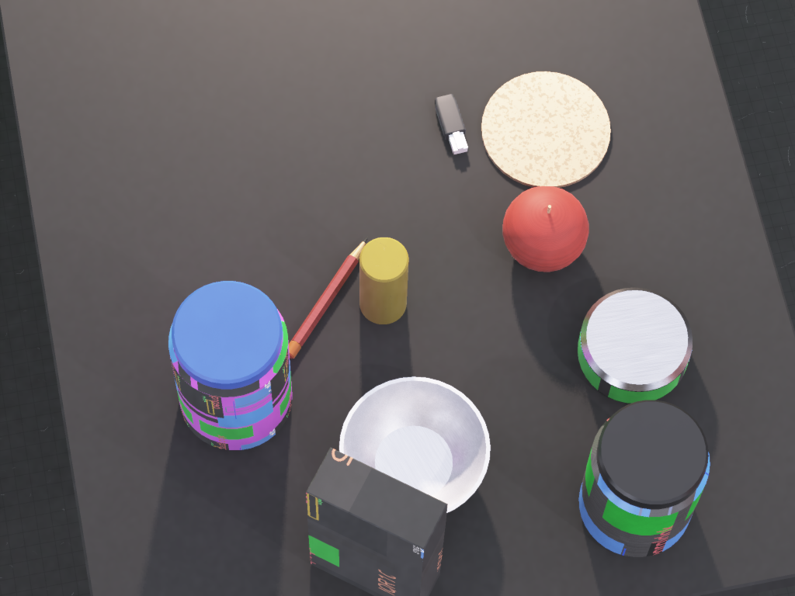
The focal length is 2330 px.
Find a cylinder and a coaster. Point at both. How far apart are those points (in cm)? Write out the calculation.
Cylinder: at (383, 280), depth: about 172.6 cm
Coaster: at (546, 129), depth: about 186.7 cm
Difference in the image plane: about 17.7 cm
Depth difference = 186.7 - 172.6 = 14.1 cm
Total distance = sqrt(difference in the image plane^2 + depth difference^2) = sqrt(17.7^2 + 14.1^2) = 22.6 cm
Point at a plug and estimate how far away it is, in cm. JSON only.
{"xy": [451, 123], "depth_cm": 185.9}
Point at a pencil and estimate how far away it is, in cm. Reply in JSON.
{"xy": [324, 300], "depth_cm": 180.1}
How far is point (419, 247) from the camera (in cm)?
183.0
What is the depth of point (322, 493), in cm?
157.0
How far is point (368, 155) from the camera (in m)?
1.860
